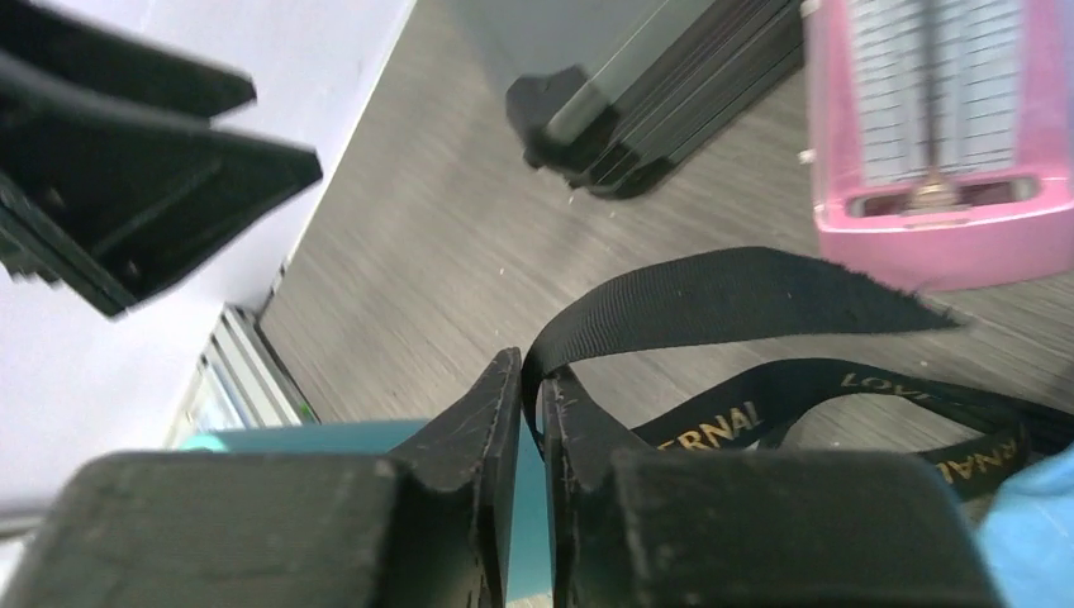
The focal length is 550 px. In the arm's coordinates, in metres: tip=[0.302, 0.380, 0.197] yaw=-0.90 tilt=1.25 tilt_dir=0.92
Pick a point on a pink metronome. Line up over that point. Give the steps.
Pink metronome: pixel (941, 107)
Spot straight below the gripper: (732, 416)
Gap right in the image ≈ 0.105 m
Gap up in the image ≈ 0.075 m
Image right, in the arm's axes = (cos(yaw), sin(yaw)) = (cos(-0.90), sin(-0.90)) = (0.622, -0.783)
Image up, in the arm's axes = (-sin(yaw), cos(yaw)) = (0.783, 0.622)
Move = gap right * image right + gap up * image up = 0.105 * (0.622, -0.783) + 0.075 * (0.783, 0.622) = (0.124, -0.036) m
Goal = tip + move = (0.302, 0.380) + (0.124, -0.036) = (0.426, 0.344) m
Length of the move = sqrt(0.124^2 + (-0.036)^2) = 0.129 m
Lined up to begin with (within 0.02 m)? 0.129 >= 0.02, so no
